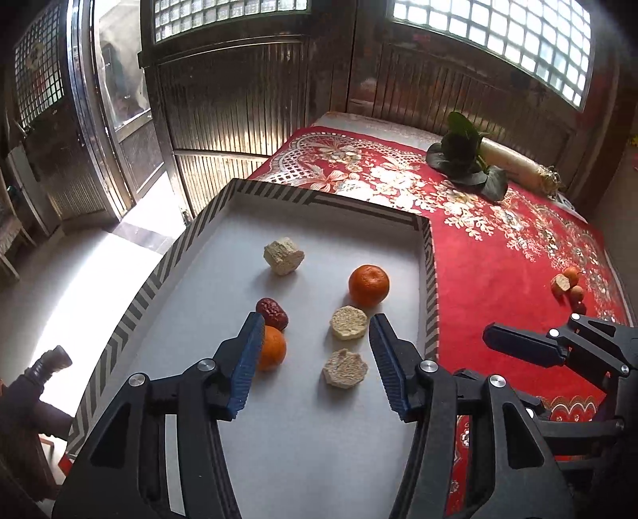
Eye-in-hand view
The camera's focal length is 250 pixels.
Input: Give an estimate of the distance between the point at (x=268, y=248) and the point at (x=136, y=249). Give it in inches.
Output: 58.6 in
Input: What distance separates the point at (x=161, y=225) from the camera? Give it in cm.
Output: 137.5 cm
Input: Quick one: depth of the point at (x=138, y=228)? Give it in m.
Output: 1.351 m
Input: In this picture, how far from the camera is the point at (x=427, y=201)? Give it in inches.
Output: 12.3 in
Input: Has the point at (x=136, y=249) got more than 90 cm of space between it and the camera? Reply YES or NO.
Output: YES
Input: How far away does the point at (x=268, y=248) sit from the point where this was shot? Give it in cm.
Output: 20.4 cm
